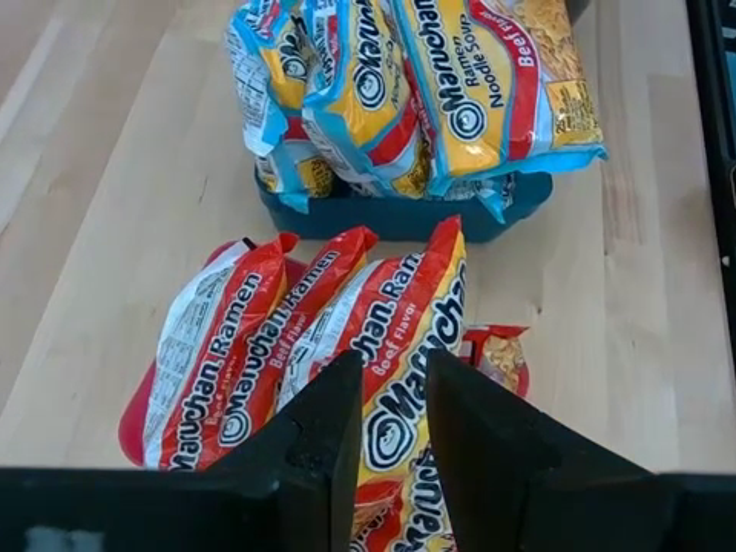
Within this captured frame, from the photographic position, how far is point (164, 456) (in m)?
0.20

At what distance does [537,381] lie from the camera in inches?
13.25

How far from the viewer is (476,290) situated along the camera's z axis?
1.168ft

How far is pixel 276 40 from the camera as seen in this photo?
0.836 ft

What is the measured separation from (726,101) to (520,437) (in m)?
0.53

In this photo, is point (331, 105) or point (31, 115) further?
point (31, 115)

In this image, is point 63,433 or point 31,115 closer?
point 63,433

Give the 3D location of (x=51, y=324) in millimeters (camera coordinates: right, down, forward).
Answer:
(-203, 31, 307)

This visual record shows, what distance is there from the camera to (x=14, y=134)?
355 mm

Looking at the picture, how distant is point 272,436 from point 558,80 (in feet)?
0.97

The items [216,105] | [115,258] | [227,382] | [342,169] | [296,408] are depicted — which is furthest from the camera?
[216,105]

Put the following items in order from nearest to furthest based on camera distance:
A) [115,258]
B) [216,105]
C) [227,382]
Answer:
[227,382] < [115,258] < [216,105]

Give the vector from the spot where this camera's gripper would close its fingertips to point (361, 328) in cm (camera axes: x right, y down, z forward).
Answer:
(-0.8, 0.1, 8.5)

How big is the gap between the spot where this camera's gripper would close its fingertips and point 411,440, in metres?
0.07

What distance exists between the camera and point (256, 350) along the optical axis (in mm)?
209

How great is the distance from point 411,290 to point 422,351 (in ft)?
0.08

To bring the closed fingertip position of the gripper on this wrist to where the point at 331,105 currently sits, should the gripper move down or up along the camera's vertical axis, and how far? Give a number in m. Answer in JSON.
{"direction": "up", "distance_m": 0.101}

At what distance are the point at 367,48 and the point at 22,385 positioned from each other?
28.1 cm

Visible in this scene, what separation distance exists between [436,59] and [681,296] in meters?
0.26

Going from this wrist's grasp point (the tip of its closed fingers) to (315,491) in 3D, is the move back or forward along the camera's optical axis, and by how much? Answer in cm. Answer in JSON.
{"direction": "back", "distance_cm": 6.0}

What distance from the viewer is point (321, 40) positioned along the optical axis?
0.803 ft

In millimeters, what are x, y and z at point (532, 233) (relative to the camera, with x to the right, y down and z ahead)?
(124, -32, 380)

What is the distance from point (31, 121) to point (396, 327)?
0.34 metres

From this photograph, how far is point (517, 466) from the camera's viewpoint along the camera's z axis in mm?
61

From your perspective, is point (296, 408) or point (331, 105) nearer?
point (296, 408)

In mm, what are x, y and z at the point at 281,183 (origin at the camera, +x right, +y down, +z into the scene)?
(-49, -52, 280)

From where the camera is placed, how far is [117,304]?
1.042 ft
